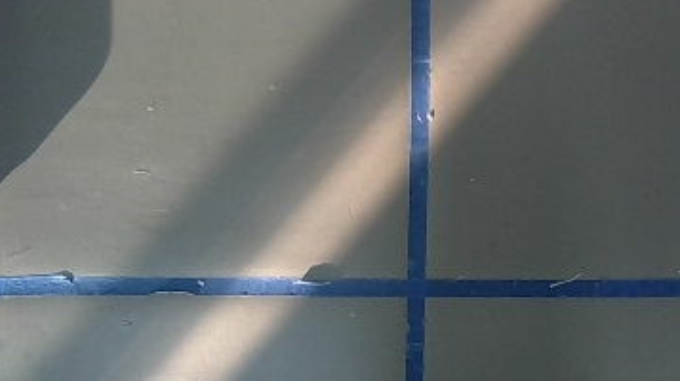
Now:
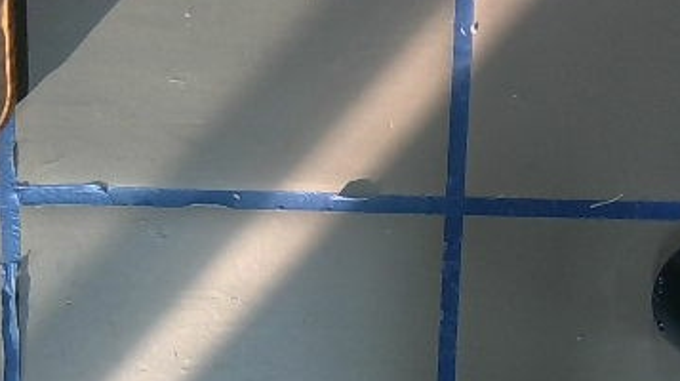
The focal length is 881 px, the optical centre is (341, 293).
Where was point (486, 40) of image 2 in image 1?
[442, 127]
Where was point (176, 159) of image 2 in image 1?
[140, 248]
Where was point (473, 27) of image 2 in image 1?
[429, 115]
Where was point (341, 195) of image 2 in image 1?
[304, 279]
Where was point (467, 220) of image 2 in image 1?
[429, 301]
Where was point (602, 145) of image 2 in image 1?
[560, 226]
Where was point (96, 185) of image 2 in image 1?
[62, 275]
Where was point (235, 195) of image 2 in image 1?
[199, 282]
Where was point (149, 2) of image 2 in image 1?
[112, 97]
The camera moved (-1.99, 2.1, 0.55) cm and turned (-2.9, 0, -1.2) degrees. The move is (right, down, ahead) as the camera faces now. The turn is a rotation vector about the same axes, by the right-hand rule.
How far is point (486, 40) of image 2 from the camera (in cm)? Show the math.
In image 1: (442, 127)
Lens distortion: small
Corrected for the turn = (442, 127) rotated by (2.9, 0, 1.2) degrees = (447, 83)
Disparity in y = 83 - 40 = 43 px
Pixels from centre = 83 - 293 = -210 px
Depth = (focal length · move down - pixels from centre · move ahead) / disparity = (881 · 2.1 - (-210) · 0.55) / 43 = (1850.1 - (-115.5)) / 43 = 1965.6 / 43 = 45.7 cm
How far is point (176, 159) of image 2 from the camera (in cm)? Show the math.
In image 1: (140, 248)
Lens distortion: small
Corrected for the turn = (140, 248) rotated by (2.9, 0, 1.2) degrees = (141, 199)
Disparity in y = 199 - 159 = 40 px
Pixels from centre = 199 - 293 = -94 px
Depth = (focal length · move down - pixels from centre · move ahead) / disparity = (881 · 2.1 - (-94) · 0.55) / 40 = (1850.1 - (-51.7)) / 40 = 1901.8 / 40 = 47.5 cm
